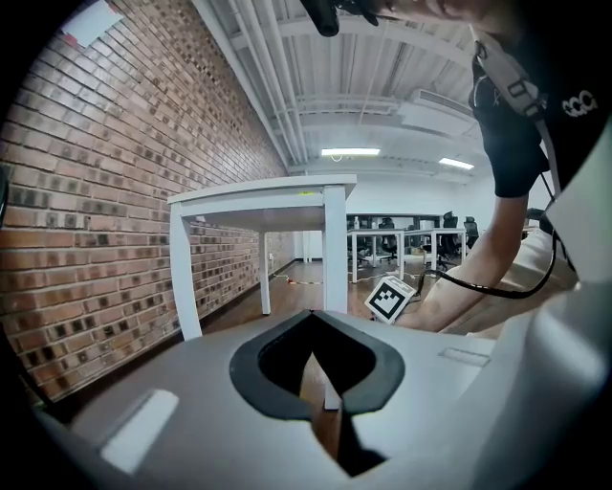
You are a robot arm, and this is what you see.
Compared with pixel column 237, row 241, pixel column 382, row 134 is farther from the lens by 1.1 m.
